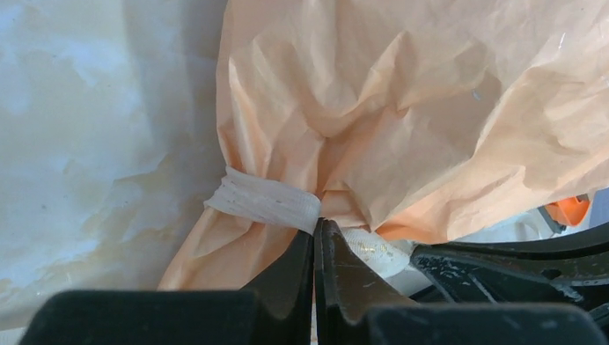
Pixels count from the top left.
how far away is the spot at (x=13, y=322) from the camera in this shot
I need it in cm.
15.5 cm
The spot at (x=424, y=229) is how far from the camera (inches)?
6.4 in
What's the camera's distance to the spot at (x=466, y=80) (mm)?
127 mm
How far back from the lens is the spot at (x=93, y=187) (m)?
0.164 m
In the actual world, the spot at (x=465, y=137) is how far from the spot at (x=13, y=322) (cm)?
19.0 cm
